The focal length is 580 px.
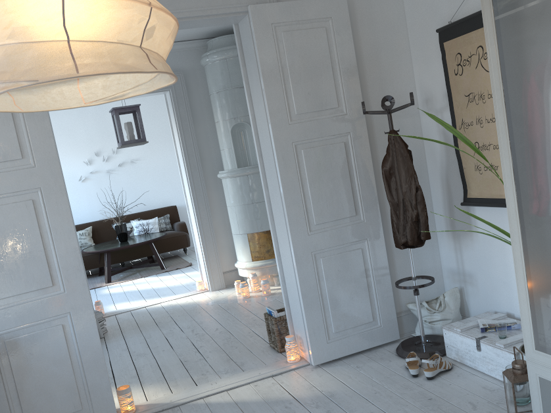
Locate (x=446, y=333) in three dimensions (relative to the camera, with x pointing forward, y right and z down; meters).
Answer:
(3.58, 1.06, 0.79)

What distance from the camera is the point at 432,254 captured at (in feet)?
13.8

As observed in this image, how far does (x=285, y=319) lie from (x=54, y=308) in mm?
1666

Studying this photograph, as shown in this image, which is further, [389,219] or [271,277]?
[271,277]

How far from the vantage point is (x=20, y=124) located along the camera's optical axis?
3.18 meters

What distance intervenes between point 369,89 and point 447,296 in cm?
151

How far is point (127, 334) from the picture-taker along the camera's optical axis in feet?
18.1

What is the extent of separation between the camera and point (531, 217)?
4.65 meters

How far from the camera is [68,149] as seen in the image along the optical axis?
995 centimetres

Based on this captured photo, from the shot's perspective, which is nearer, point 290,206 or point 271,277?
point 290,206

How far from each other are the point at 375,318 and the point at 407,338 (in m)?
0.31

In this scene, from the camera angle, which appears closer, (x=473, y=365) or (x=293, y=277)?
(x=473, y=365)

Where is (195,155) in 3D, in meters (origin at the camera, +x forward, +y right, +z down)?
(6.61, -0.90, -0.57)

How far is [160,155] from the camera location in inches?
412

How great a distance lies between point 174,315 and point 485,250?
3334 mm

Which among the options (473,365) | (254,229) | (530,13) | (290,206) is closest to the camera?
(473,365)

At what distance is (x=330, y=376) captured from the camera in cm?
365

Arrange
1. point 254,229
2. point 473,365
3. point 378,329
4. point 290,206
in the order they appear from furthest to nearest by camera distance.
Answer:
1. point 254,229
2. point 378,329
3. point 290,206
4. point 473,365

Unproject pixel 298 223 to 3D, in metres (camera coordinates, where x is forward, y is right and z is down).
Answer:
(3.75, 0.15, 0.11)

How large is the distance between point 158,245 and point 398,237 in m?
6.45

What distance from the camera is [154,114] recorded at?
10418 mm

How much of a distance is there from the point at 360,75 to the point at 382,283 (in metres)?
1.41

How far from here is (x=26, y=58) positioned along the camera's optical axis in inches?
30.7
